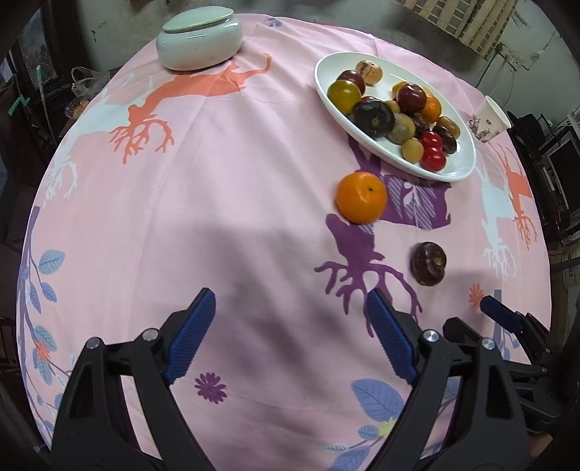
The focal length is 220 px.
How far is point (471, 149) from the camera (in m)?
0.228
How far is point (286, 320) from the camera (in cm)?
16.0
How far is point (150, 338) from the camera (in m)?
0.067
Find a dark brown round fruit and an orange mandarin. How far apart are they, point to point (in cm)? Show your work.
Dark brown round fruit: pixel (428, 263), depth ~ 16.8 cm
Orange mandarin: pixel (361, 197), depth ~ 16.9 cm
Offset in the image plane ~ 8.5 cm
Depth offset = 16.9 - 16.8 = 0.1 cm
Distance = sqrt(offset in the image plane**2 + depth offset**2) = sqrt(8.5**2 + 0.1**2) = 8.5 cm
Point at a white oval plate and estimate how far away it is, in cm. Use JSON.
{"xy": [454, 168], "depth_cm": 22.8}
